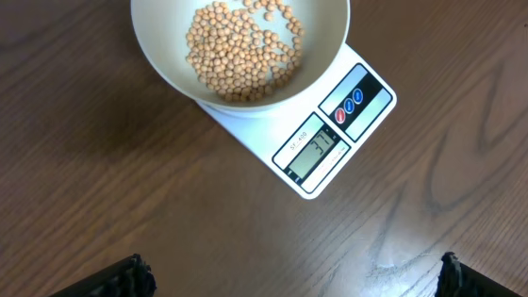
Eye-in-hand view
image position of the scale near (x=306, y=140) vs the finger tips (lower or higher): Higher
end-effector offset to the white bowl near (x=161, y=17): Left: 11.3 cm, up: 7.5 cm, forward: 21.3 cm
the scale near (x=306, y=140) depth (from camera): 31.5 cm
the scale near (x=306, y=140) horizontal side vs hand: Right
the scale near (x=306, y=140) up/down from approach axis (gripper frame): Down: 3.8 cm
